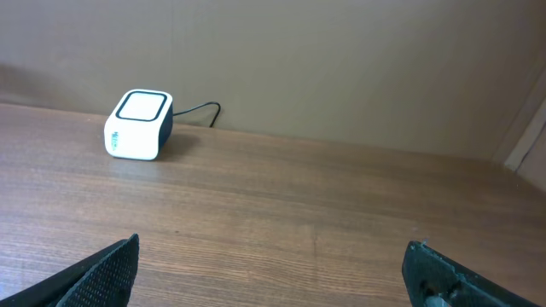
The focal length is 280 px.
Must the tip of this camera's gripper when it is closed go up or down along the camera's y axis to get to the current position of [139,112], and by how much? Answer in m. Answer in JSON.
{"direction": "up", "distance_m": 0.105}

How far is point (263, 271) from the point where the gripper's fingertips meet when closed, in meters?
0.229

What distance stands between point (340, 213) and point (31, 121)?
2.046 ft

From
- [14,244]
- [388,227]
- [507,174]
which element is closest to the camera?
[14,244]

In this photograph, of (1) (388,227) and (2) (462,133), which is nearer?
(1) (388,227)

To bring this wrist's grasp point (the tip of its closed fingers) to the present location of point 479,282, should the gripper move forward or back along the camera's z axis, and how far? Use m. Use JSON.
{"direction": "back", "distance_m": 0.030}

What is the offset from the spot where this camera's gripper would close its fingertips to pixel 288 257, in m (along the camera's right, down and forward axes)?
(0.022, 0.088, 0.230)

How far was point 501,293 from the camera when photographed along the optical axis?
6.0 centimetres

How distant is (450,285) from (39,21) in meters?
0.755

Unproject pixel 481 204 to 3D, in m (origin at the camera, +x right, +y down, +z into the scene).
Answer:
(0.367, 0.089, 0.475)

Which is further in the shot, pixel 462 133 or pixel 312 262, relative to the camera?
pixel 462 133

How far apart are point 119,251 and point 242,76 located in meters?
0.534

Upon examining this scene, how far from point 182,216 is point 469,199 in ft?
1.589

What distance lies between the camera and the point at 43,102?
62.3 cm

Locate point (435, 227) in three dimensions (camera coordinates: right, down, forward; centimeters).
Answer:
(24.4, 11.0, 40.6)

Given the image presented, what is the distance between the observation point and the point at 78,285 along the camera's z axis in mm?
67

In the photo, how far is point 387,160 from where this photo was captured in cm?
58.2

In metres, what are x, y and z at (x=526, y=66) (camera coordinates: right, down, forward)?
(0.520, -0.176, 0.556)

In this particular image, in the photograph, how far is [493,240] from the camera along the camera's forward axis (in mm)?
393

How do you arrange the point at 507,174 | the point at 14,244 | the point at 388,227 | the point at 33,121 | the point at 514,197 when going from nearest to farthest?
the point at 14,244 → the point at 388,227 → the point at 514,197 → the point at 33,121 → the point at 507,174

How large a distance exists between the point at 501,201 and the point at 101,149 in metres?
0.721

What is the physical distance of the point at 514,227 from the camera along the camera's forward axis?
1.399ft

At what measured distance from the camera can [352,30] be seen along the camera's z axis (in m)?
0.536

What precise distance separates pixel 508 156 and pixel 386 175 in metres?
0.358

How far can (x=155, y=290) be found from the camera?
0.268 meters

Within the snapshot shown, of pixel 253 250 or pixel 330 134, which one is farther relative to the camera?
pixel 330 134

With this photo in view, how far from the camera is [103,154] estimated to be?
47.4cm
